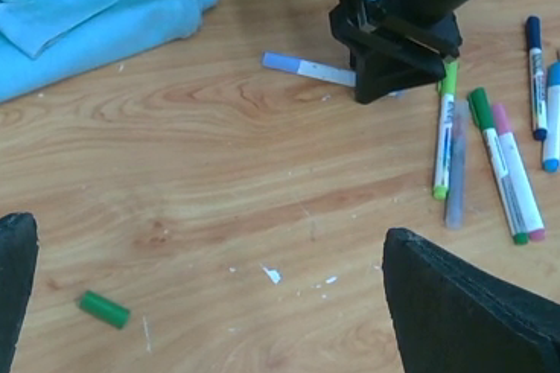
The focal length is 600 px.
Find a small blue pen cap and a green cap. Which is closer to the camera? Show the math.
Small blue pen cap: pixel (557, 73), depth ~ 54.3 cm
Green cap: pixel (95, 305), depth ~ 36.1 cm
Comparison: 36.1 < 54.3
Answer: green cap
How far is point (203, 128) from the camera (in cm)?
44.5
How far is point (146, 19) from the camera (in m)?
0.442
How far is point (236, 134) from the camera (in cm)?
44.9
